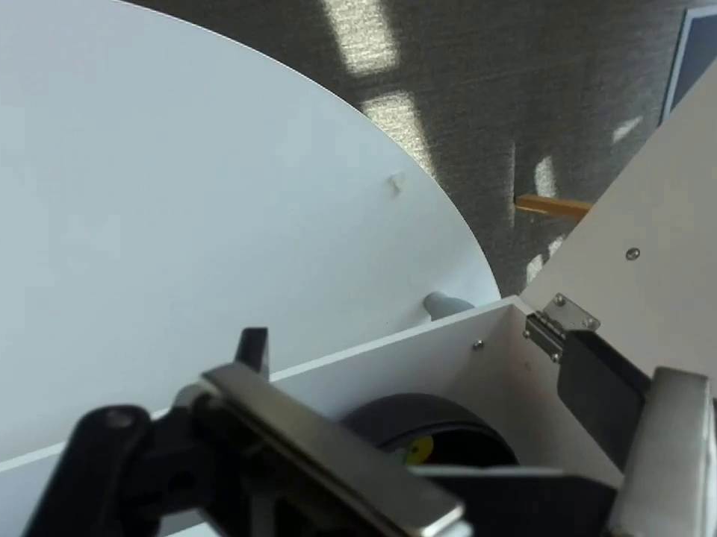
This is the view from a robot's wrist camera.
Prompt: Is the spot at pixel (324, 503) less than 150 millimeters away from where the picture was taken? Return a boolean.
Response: true

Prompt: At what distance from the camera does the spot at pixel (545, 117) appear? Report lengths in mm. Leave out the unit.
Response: 1479

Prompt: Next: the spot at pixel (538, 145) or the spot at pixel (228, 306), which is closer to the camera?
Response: spot at pixel (228, 306)

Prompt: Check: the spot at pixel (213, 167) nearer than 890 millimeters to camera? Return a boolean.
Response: true

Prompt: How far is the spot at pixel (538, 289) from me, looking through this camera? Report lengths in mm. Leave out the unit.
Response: 430

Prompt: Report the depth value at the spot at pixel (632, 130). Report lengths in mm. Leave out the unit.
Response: 1637

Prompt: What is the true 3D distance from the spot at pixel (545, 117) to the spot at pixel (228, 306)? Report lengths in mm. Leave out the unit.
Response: 1269

